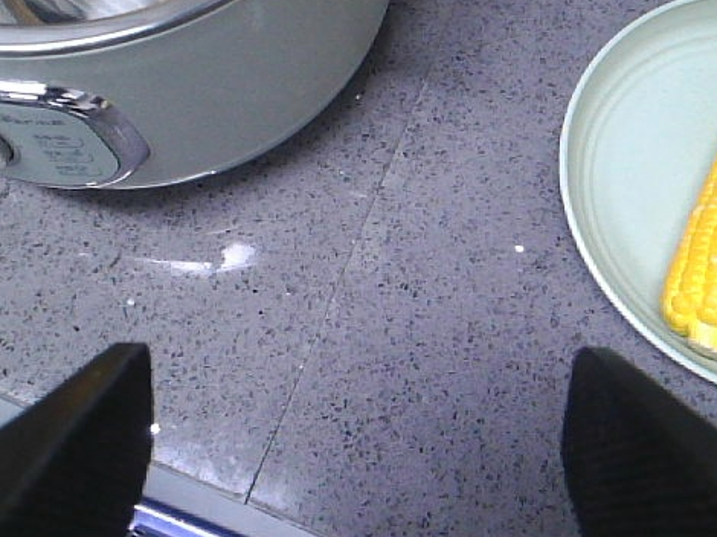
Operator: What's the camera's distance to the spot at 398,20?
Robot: About 0.390 metres from the camera.
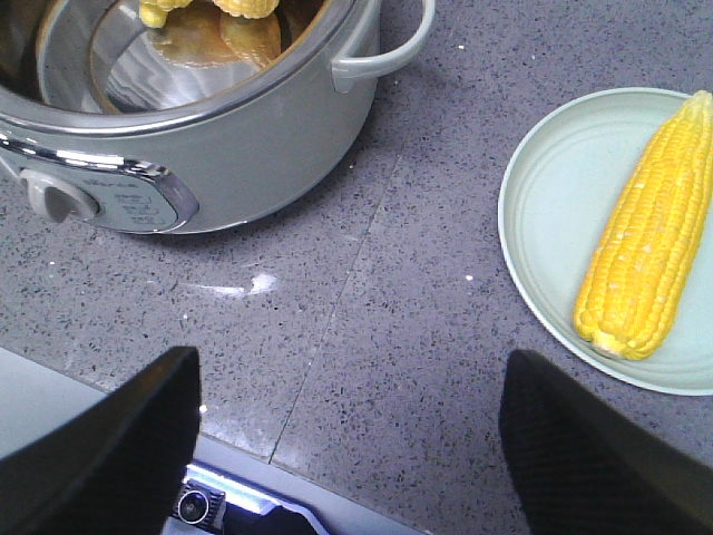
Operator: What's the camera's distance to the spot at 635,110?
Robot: About 0.374 metres from the camera.
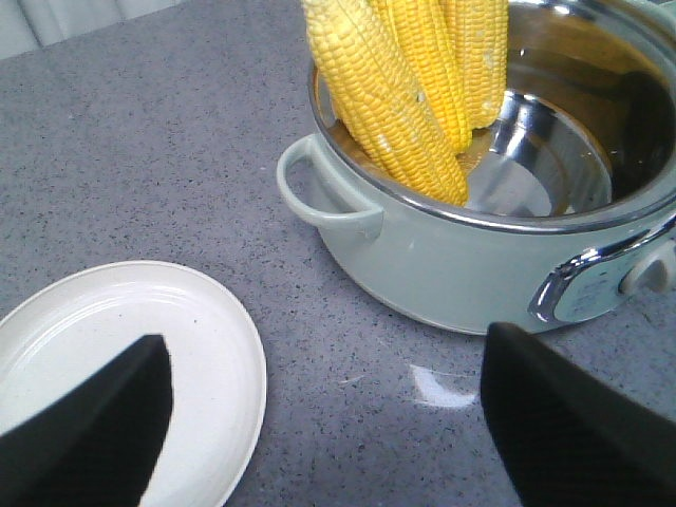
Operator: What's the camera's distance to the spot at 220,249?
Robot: About 0.418 metres from the camera.
